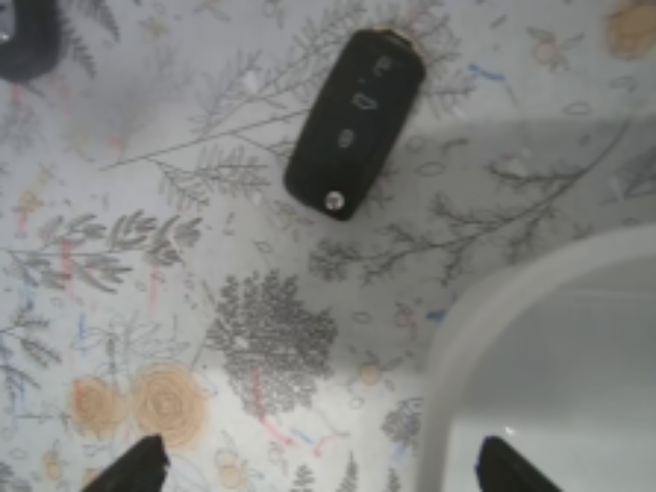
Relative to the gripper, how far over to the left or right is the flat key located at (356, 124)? right by 0.012 m
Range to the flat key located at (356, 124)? 0.120 m
